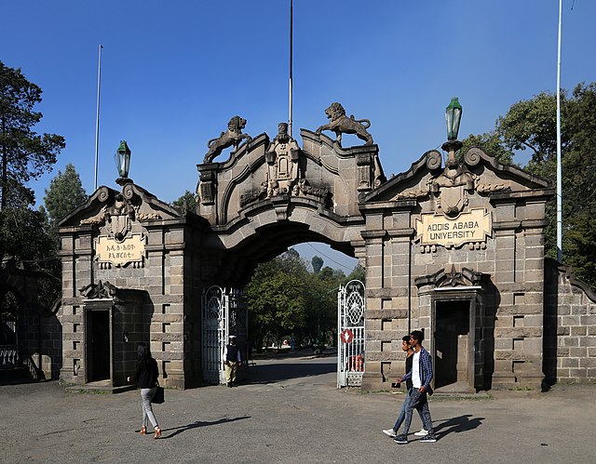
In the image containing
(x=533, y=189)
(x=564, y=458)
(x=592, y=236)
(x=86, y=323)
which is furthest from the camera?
(x=592, y=236)

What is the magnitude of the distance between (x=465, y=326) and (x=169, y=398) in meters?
8.48

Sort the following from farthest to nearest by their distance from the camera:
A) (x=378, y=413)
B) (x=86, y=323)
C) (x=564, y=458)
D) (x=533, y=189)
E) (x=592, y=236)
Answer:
(x=592, y=236), (x=86, y=323), (x=533, y=189), (x=378, y=413), (x=564, y=458)

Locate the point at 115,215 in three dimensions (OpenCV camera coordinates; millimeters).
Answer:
(-6134, -562, 17516)

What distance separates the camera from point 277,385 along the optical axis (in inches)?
672

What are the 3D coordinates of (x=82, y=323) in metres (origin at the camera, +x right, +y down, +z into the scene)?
(-6.95, 2.94, 16.84)

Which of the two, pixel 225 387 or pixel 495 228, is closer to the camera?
pixel 495 228

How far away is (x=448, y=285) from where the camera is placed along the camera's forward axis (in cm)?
1366

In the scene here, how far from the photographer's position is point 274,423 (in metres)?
11.0

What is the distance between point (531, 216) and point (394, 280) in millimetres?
4022

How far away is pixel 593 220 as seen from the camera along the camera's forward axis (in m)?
22.2

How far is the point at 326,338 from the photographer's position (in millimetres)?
72188

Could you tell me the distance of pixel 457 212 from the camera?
569 inches

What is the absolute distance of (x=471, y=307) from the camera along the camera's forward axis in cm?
1333

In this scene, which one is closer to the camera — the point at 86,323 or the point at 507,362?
the point at 507,362

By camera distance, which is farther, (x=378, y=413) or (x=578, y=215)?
(x=578, y=215)

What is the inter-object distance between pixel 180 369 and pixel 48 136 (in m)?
17.7

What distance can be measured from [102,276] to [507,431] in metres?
13.3

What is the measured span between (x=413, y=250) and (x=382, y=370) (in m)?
3.53

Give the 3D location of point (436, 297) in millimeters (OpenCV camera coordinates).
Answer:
(3620, 1707, 13680)

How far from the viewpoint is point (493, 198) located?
14016 mm

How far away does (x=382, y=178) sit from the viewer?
16.7m

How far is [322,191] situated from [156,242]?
5.60m
